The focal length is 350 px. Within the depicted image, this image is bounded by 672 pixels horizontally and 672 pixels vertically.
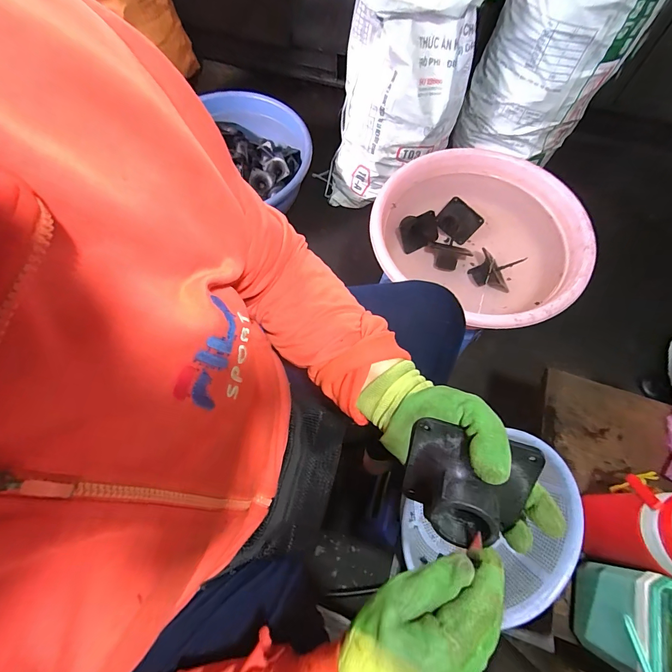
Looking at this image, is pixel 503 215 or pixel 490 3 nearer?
pixel 503 215

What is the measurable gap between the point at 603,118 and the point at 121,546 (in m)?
2.063

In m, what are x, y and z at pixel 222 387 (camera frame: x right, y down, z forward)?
(-0.072, 0.033, 0.225)

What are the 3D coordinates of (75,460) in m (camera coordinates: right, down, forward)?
(-0.112, 0.053, 0.152)

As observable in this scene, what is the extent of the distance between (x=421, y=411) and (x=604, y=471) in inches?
23.32

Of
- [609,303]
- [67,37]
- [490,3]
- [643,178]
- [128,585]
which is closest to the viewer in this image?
[67,37]

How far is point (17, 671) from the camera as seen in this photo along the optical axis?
137mm

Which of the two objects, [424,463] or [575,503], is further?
[575,503]

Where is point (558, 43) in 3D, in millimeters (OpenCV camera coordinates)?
(620, -816, 985)

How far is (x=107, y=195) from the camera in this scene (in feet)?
0.506

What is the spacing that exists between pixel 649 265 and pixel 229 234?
192.5 centimetres

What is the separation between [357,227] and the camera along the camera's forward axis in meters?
1.465

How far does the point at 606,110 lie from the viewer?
1479mm

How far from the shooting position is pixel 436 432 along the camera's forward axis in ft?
0.894

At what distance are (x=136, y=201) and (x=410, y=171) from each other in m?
0.734

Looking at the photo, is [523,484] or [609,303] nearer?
[523,484]

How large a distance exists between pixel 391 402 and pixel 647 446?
26.18 inches

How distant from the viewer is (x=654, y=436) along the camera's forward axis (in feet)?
2.198

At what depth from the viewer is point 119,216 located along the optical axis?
161mm

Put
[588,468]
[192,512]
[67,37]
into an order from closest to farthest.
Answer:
1. [67,37]
2. [192,512]
3. [588,468]

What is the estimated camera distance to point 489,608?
8.53 inches

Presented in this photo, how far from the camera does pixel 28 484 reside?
0.137 m

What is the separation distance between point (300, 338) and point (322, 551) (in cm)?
87.1
